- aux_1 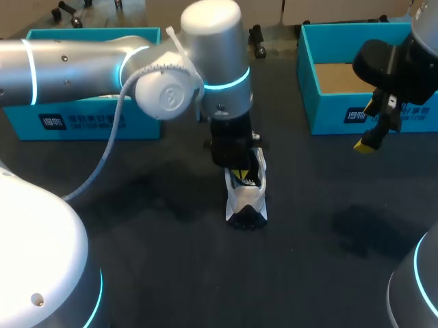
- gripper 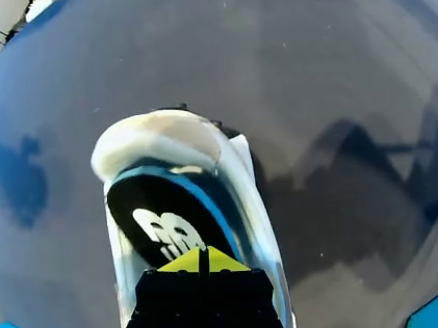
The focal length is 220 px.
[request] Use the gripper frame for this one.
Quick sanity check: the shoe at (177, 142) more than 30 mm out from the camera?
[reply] Yes.
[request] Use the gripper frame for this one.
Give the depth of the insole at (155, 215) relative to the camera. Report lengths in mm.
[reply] 104 mm.
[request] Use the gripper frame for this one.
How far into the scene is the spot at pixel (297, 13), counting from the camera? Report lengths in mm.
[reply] 190 mm.
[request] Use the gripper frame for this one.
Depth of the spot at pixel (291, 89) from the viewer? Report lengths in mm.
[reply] 186 mm.
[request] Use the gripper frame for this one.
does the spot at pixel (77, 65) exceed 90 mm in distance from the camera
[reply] Yes.
